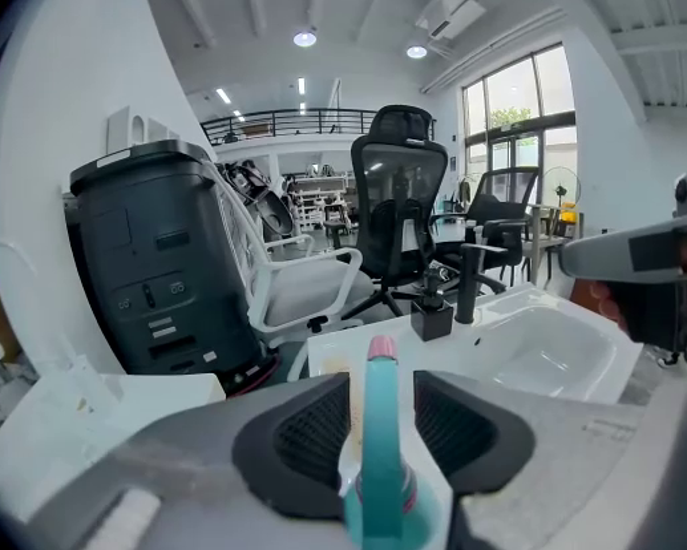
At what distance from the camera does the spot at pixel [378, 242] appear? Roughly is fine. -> About 93 centimeters.
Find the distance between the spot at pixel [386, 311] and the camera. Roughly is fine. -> About 123 centimeters.
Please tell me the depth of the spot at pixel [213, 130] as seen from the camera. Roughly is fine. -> About 448 centimeters.
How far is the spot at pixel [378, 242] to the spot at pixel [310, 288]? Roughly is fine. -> About 42 centimeters.
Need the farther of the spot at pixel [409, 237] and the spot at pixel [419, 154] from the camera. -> The spot at pixel [409, 237].
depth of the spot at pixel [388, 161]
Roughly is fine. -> About 74 centimeters.
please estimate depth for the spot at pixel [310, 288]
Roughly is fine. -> About 69 centimeters.
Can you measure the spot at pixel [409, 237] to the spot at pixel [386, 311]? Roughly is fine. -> About 53 centimeters.
